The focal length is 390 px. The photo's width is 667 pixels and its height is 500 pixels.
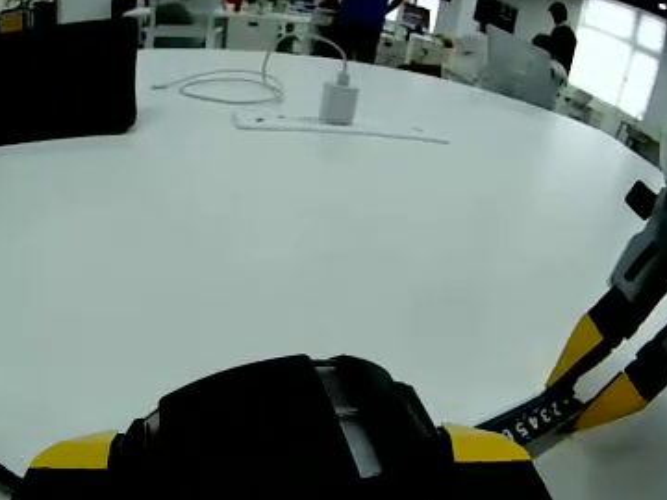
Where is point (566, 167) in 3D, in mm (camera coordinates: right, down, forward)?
(427, -146, 619)

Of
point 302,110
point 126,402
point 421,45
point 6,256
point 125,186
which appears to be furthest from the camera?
point 421,45

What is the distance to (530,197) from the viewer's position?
0.442m

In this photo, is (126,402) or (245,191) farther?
(245,191)

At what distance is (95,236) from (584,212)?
1.797ft

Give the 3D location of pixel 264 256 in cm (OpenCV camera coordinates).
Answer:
(-4.4, 0.4, 24.8)

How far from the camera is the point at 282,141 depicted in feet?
1.356

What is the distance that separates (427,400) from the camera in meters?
0.183

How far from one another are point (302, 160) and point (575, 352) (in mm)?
294

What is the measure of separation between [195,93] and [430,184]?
0.360 metres

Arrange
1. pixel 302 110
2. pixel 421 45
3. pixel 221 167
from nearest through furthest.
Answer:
pixel 221 167, pixel 302 110, pixel 421 45

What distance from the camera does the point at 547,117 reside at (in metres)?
1.100

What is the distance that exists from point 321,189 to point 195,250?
135 millimetres

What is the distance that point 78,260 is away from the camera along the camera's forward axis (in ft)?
0.677

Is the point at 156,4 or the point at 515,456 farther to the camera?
the point at 156,4

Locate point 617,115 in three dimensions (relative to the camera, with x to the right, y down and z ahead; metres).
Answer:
(3.968, -1.788, 4.164)

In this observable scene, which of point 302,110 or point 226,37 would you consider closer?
point 302,110

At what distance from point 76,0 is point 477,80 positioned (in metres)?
5.265

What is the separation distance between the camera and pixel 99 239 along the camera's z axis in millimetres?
225

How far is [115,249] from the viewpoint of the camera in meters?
0.222

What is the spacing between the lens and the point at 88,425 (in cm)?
13.1

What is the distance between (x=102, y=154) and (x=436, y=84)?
36.10 inches

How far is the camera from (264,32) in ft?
9.459
